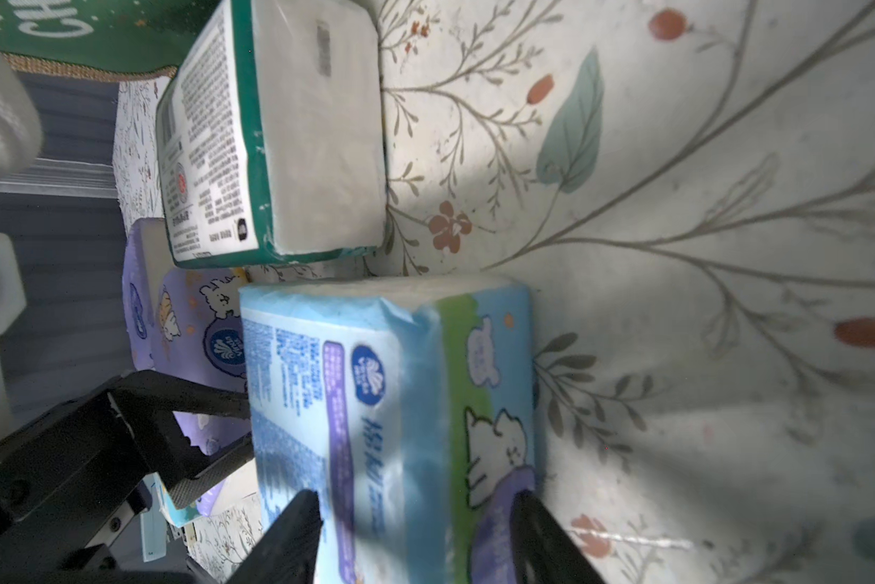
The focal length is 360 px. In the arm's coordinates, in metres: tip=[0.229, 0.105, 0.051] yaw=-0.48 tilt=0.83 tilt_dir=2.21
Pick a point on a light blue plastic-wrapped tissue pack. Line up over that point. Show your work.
Light blue plastic-wrapped tissue pack: pixel (393, 413)
Going straight down, the gripper lands at: (421, 511)
Offset right in the picture ≈ 0.003 m
Offset up in the picture ≈ 0.030 m
Picture right, in the arm's axes = (cos(yaw), sin(yaw)) = (cos(-0.48), sin(-0.48)) = (0.887, -0.462)
Picture up, in the arm's axes = (-sin(yaw), cos(yaw)) = (0.462, 0.887)
Move = offset right × picture right + offset up × picture up = 0.003 × (0.887, -0.462) + 0.030 × (0.462, 0.887) = (0.017, 0.025) m
Goal = tip + move = (0.229, 0.105) + (0.017, 0.025) = (0.246, 0.130) m
Distance to move = √(0.017² + 0.025²) = 0.030 m
Already lined up (within 0.02 m)? 0.030 ≥ 0.02, so no
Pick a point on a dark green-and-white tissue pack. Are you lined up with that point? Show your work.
Dark green-and-white tissue pack: pixel (311, 132)
Going straight down, the gripper lands at: (421, 511)
Offset right in the picture ≈ -0.060 m
Offset up in the picture ≈ 0.103 m
Picture right, in the arm's axes = (cos(yaw), sin(yaw)) = (cos(-0.48), sin(-0.48)) = (0.887, -0.462)
Picture up, in the arm's axes = (-sin(yaw), cos(yaw)) = (0.462, 0.887)
Move = offset right × picture right + offset up × picture up = -0.060 × (0.887, -0.462) + 0.103 × (0.462, 0.887) = (-0.006, 0.119) m
Goal = tip + move = (0.229, 0.105) + (-0.006, 0.119) = (0.223, 0.224) m
Distance to move = √((-0.006)² + 0.119²) = 0.119 m
Lined up (within 0.02 m)? 0.119 ≥ 0.02, so no
